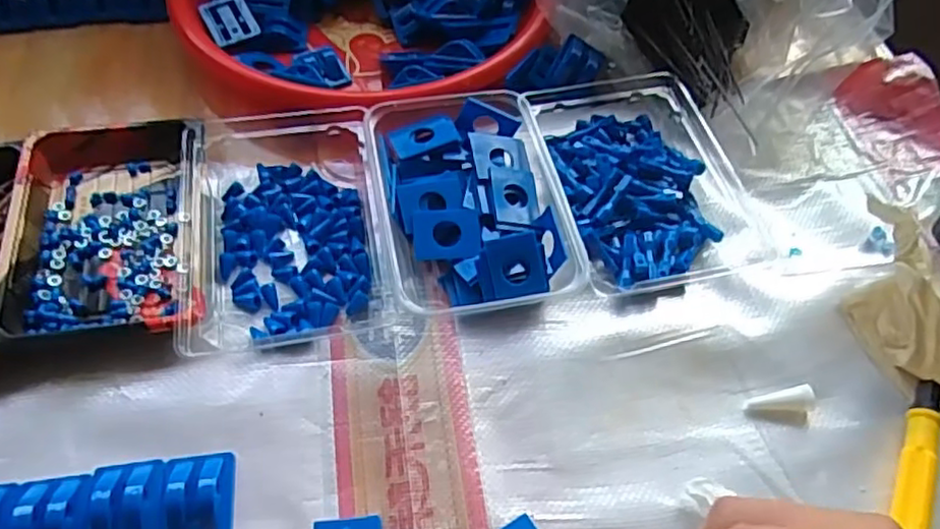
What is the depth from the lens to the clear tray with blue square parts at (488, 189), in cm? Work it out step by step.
Edges: (442, 97), (497, 310)
Physical size across the view ~ 14.1 cm
Apparent size = sqrt((497 - 442)**2 + (310 - 97)**2) = 220 px
Focal length ~ 670 px
Distance = focal length * physical size / apparent size = 670 * 14.1 / 220 = 42.9 cm
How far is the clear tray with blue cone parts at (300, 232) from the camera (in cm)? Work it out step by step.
Edges: (285, 114), (285, 345)
Physical size across the view ~ 14.6 cm
Apparent size = 345 - 114 = 231 px
Distance = focal length * physical size / apparent size = 670 * 14.6 / 231 = 42.3 cm
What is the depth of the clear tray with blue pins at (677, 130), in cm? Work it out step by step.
Edges: (617, 79), (682, 284)
Physical size across the view ~ 14.6 cm
Apparent size = sqrt((682 - 617)**2 + (284 - 79)**2) = 215 px
Distance = focal length * physical size / apparent size = 670 * 14.6 / 215 = 45.5 cm
